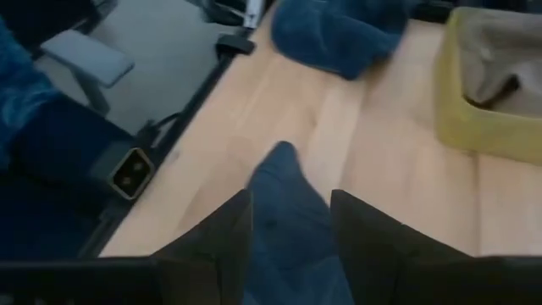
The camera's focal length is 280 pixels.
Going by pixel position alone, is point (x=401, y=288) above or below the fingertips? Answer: Below
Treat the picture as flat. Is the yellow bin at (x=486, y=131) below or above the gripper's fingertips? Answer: Above
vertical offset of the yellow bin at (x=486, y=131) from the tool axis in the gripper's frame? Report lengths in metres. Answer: 0.021 metres down
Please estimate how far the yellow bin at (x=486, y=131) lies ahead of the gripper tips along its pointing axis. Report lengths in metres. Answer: 0.172 metres
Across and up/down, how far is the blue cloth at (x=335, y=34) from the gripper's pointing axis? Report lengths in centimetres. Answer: 7.7 centimetres to the right, 7.6 centimetres up
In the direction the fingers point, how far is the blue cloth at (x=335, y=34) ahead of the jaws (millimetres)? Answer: 308 millimetres
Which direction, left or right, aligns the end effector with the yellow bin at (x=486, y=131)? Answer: Right
